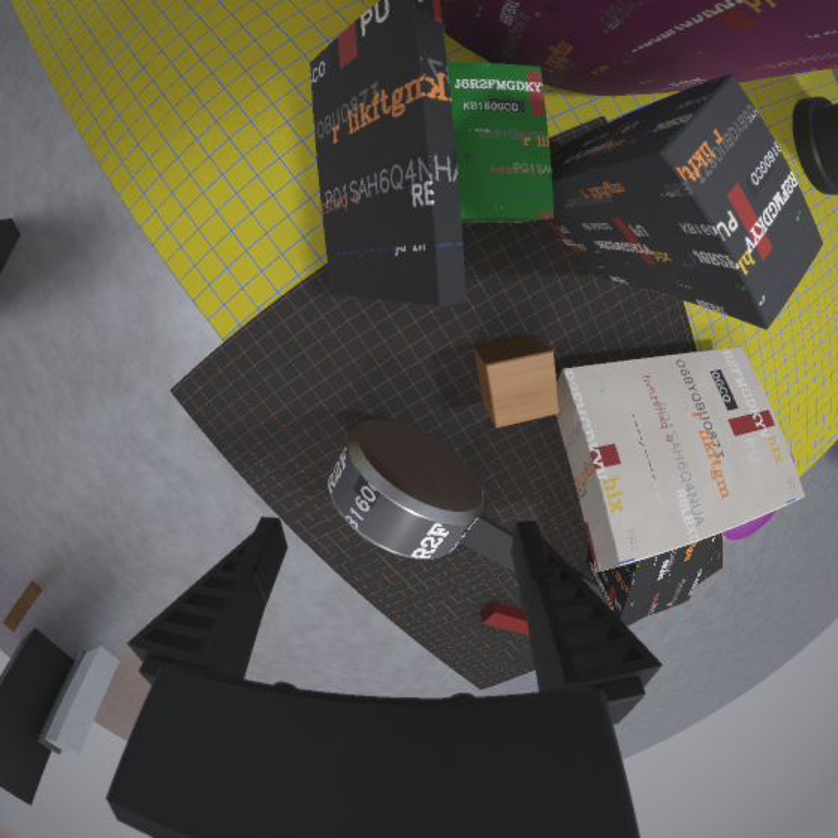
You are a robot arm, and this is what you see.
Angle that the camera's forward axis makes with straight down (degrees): 25
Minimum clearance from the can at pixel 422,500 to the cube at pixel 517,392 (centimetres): 3.4
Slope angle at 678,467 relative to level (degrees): 52
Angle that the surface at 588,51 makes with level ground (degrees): 84
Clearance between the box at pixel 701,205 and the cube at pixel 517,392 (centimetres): 5.4
